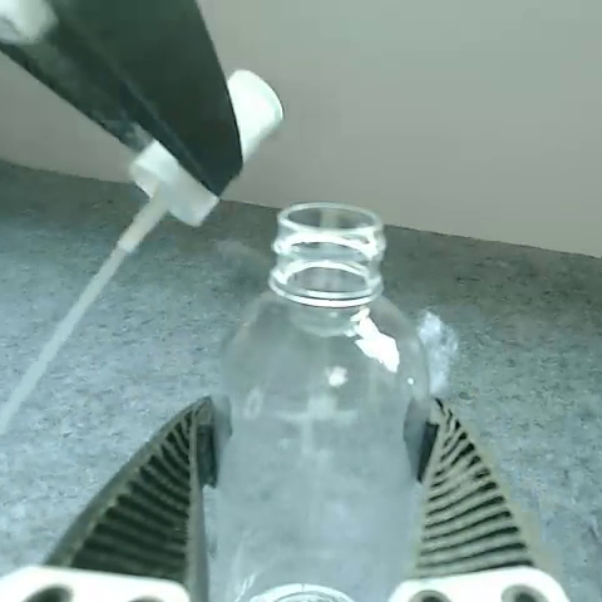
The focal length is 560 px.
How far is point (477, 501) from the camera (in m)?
0.091
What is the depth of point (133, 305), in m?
0.380
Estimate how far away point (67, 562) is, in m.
0.071
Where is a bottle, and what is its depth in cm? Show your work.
Location: (326, 373)
Opposite edges: (222, 400), (409, 408)
Size in pixels = √((409 − 222)² + (408 − 400)²) = 187 px
True size ≈ 3.6 cm
Distance = focal length × true size / size in pixels = 560 × 3.6 / 187 = 10.8 cm
